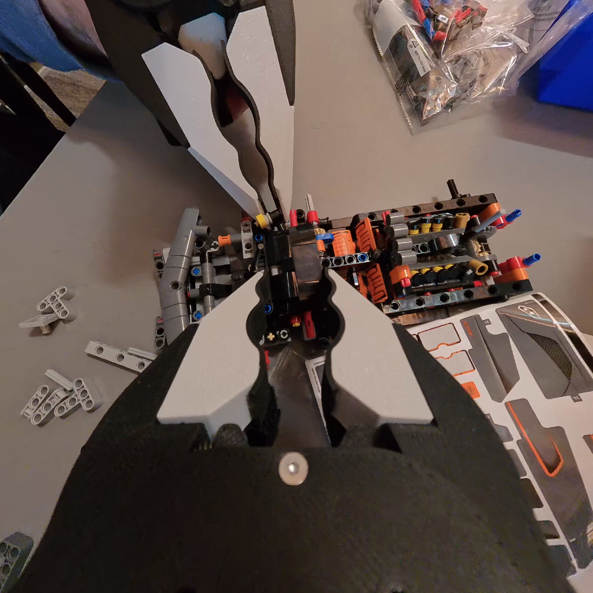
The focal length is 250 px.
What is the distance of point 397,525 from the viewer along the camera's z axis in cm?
4.2

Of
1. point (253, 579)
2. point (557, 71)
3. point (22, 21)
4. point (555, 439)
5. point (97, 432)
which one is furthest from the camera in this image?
point (557, 71)

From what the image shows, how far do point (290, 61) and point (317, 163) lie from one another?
0.299ft

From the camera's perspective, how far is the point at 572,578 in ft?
0.441

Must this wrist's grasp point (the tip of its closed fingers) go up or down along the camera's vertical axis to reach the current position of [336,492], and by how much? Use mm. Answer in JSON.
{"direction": "down", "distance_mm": 51}

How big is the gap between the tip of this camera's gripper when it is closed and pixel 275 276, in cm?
1.4

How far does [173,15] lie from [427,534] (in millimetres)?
203

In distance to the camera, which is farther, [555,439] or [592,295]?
[592,295]

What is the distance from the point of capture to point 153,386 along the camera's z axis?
0.069 m

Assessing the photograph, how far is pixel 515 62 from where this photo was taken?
0.698 feet

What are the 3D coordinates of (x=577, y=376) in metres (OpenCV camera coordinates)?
(0.157, 0.044, 0.139)

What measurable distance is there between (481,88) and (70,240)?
1.201 ft

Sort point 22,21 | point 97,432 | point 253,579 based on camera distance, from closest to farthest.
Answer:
point 253,579, point 97,432, point 22,21

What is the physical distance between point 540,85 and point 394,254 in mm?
245

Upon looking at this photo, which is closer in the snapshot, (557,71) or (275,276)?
(275,276)

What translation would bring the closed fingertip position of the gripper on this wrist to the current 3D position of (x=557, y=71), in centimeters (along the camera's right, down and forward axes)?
(21.7, -17.2, 5.4)

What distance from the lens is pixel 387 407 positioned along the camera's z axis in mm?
65

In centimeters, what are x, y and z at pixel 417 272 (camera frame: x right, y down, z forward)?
(7.6, -1.5, 15.6)

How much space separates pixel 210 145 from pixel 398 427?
6.13 inches

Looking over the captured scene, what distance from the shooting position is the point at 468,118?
0.228m

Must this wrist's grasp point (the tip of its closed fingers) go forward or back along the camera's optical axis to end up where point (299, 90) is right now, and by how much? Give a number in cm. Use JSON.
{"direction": "forward", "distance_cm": 8.9}

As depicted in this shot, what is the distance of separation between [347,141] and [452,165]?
0.302 ft

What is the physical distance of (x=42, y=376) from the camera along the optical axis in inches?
6.83

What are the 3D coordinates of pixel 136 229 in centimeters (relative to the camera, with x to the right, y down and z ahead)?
(-13.1, -5.5, 20.4)

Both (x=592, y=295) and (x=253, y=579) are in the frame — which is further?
(x=592, y=295)

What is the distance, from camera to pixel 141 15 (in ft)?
0.368

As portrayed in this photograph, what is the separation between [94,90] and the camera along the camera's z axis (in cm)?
127.6
